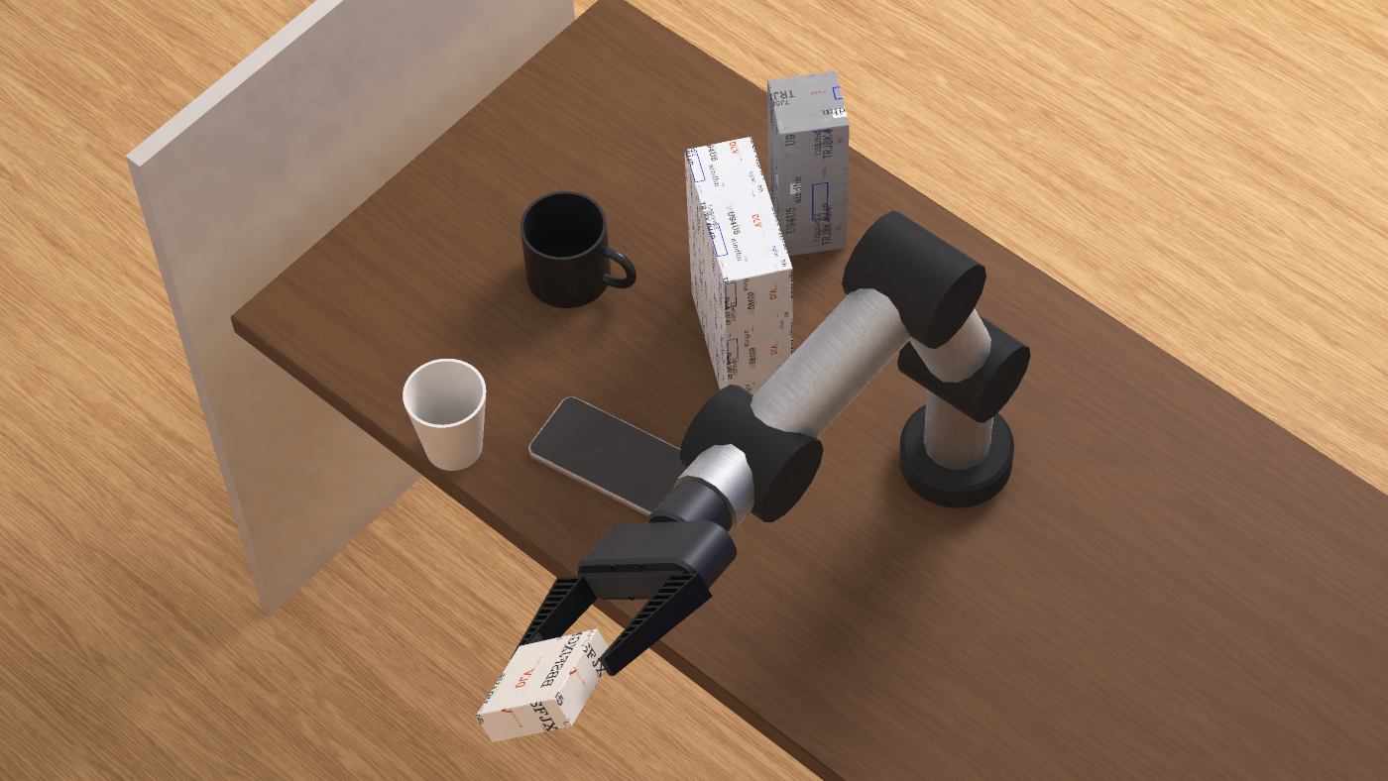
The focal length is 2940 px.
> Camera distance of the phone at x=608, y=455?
Roughly 278 cm from the viewpoint.
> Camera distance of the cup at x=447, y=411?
Roughly 279 cm from the viewpoint.
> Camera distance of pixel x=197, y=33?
Roughly 396 cm from the viewpoint.
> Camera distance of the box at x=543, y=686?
Roughly 223 cm from the viewpoint.
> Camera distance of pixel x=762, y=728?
Roughly 264 cm from the viewpoint.
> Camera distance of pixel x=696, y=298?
Roughly 286 cm from the viewpoint.
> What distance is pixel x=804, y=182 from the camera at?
It's 282 cm away.
